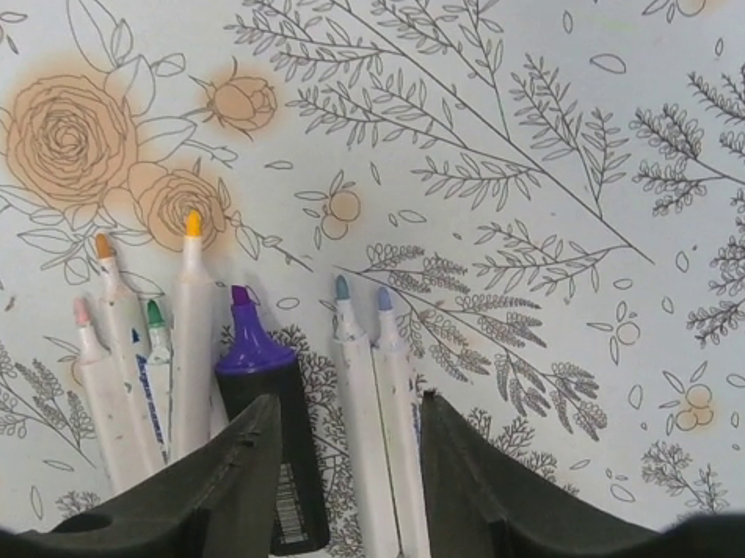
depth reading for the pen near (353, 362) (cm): 20.6
